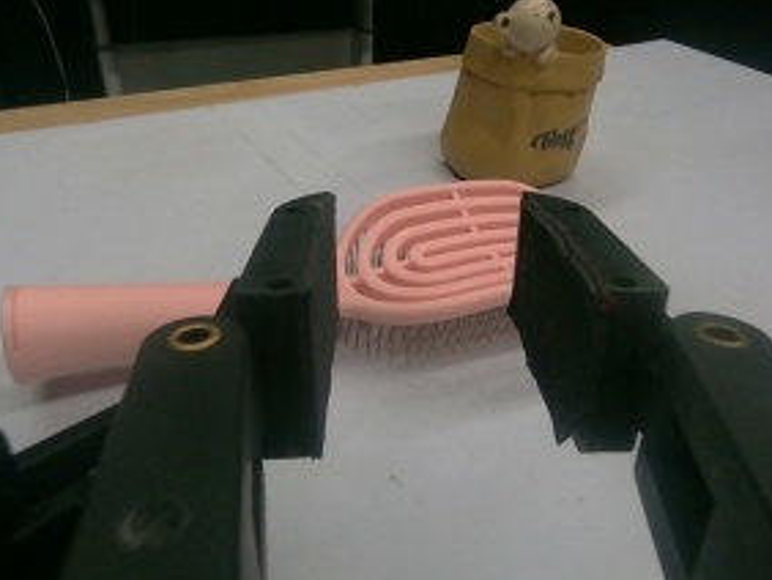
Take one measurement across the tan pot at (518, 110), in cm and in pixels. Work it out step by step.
Physical size ≈ 7.3 cm
Edges: (458, 87), (586, 120)
Size in the image = √((586 − 458)² + (120 − 87)²) = 132 px
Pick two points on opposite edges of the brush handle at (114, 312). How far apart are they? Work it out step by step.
Physical size ≈ 2.6 cm
Edges: (114, 284), (115, 363)
Size in the image = √((115 − 114)² + (363 − 284)²) = 79 px
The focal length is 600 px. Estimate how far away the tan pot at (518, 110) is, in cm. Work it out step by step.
Distance from the camera = focal length × physical size / size in the image = 600 × 7.3 / 132 = 33.2 cm
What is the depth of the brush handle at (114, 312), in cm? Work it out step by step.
Distance from the camera = focal length × physical size / size in the image = 600 × 2.6 / 79 = 19.7 cm
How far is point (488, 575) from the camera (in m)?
0.158
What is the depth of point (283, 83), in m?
0.534
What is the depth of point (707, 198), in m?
0.355
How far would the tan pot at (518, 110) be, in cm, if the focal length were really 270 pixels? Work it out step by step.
Distance from the camera = focal length × physical size / size in the image = 270 × 7.3 / 132 = 14.9 cm
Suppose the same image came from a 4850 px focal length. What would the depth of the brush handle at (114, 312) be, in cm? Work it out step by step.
Distance from the camera = focal length × physical size / size in the image = 4850 × 2.6 / 79 = 159.6 cm
